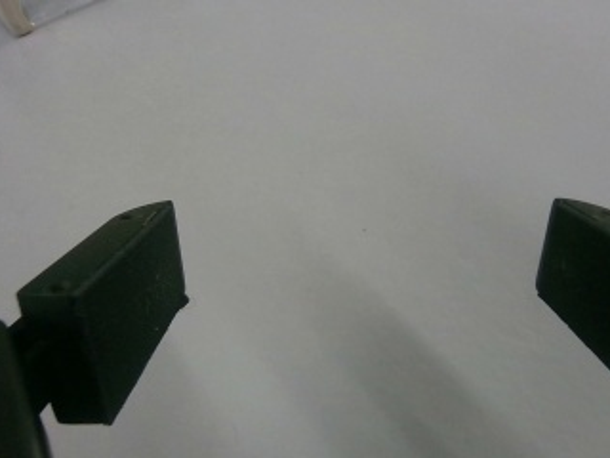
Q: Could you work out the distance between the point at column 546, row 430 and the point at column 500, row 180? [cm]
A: Around 10.2 cm.
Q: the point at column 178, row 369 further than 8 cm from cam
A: yes
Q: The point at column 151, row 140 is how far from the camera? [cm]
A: Roughly 21.0 cm from the viewpoint.
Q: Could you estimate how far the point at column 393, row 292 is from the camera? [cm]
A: It's about 15.6 cm away.
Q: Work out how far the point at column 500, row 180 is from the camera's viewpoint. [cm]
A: Around 18.0 cm.
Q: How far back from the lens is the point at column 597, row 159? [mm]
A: Around 182 mm.
